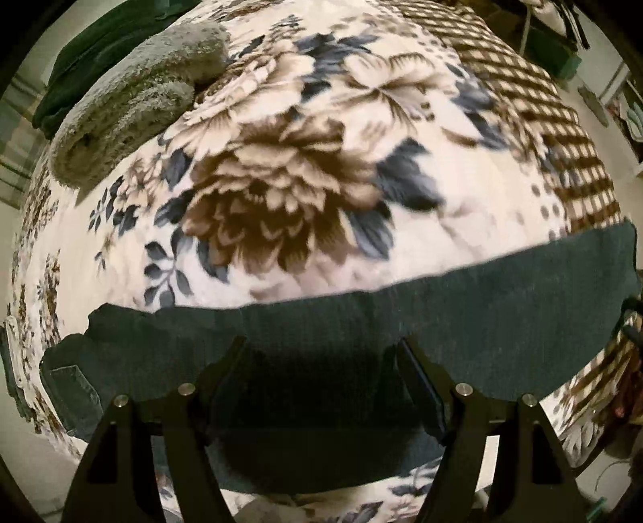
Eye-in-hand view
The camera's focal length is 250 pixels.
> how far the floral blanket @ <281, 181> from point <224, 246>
About 6.7 cm.
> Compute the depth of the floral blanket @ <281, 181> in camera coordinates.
17.7 cm or so.
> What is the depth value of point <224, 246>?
Estimated at 17.6 cm.
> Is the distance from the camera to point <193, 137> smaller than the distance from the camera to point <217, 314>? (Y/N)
N
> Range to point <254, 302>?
Somewhere near 16.8 cm.
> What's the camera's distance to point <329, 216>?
Maybe 16.8 cm.
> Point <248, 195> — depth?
Roughly 18.0 cm from the viewpoint.
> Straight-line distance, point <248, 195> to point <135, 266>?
About 14.0 cm, straight-line.
